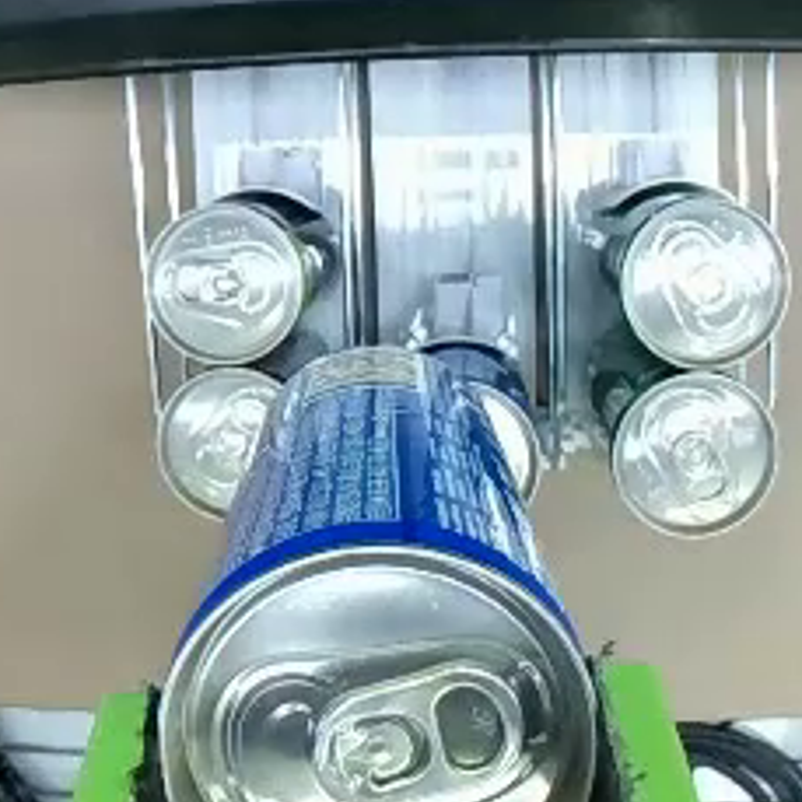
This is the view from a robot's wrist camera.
Input: Measure the width of the can at (232, 271) from the image. (Unit: mm) Digits only.
Output: 56
